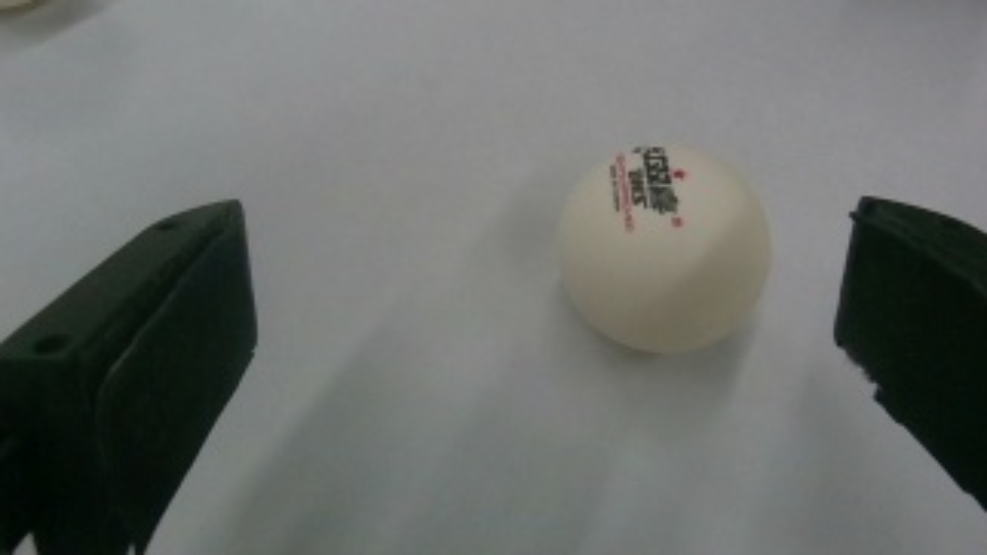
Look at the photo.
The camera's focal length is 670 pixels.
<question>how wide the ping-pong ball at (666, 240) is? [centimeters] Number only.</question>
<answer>3.6</answer>
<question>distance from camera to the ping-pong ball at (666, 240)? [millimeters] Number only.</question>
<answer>112</answer>
